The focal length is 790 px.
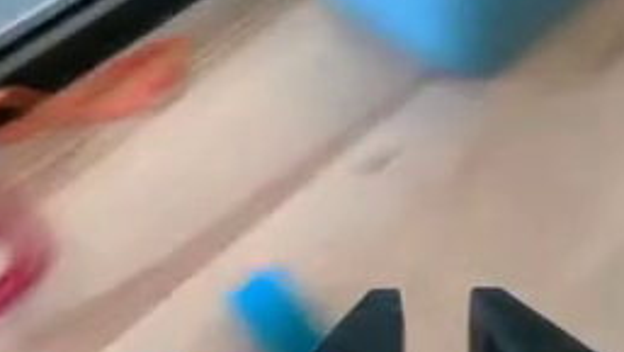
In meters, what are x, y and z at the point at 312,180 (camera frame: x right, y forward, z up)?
(0.001, 0.267, -0.002)

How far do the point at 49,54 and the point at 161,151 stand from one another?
2.13 inches

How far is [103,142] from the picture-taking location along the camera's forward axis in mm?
283

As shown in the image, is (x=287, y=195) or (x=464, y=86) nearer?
(x=287, y=195)

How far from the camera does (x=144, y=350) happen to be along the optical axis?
0.775 ft

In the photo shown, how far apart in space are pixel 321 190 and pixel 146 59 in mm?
89

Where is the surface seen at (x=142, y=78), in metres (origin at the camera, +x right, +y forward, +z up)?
(-0.062, 0.297, 0.036)

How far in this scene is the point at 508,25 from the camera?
0.854 ft

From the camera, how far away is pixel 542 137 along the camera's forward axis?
0.27m

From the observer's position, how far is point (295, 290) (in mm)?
244

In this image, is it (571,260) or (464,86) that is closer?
(571,260)

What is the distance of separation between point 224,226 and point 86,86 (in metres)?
0.08

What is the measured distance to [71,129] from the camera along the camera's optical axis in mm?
286

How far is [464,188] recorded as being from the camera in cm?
26.1

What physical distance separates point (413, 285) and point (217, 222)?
0.07 m

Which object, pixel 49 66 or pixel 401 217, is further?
pixel 49 66

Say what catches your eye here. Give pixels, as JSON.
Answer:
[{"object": "orange band", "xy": [76, 100]}]

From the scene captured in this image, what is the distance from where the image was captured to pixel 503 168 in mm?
264
